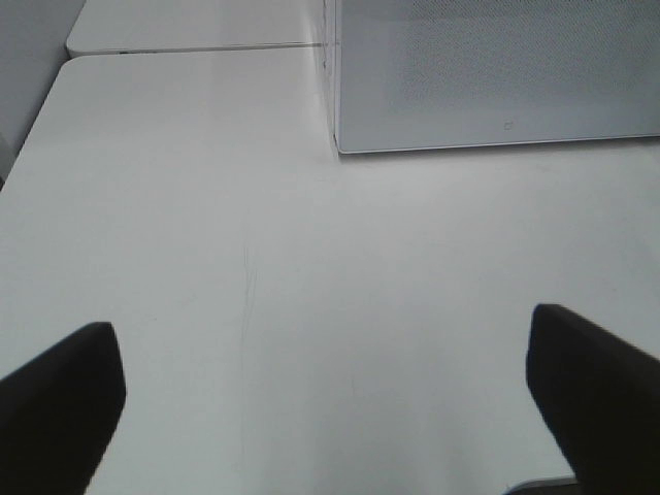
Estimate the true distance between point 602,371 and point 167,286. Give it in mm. 397 mm.
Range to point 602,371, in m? 0.094 m.
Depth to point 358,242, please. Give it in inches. 18.5 in.
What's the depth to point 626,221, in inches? 19.0 in.
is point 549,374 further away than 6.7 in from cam Nope.
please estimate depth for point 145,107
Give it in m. 0.612 m.
